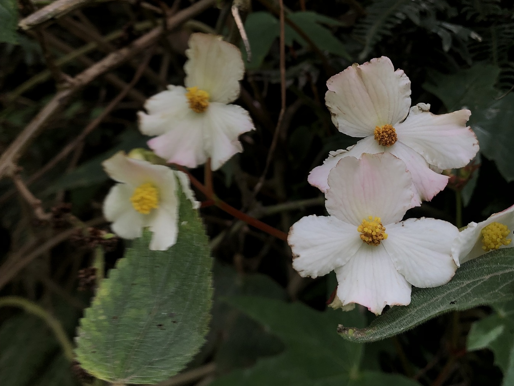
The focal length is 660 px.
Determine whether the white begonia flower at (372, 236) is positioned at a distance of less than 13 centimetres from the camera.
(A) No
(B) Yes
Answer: A
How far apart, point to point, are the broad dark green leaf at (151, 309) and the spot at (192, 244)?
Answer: 2.5 centimetres.
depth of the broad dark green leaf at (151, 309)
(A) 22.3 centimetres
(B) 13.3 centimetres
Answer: A
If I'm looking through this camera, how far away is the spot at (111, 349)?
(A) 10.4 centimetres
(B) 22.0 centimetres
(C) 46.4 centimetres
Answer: B
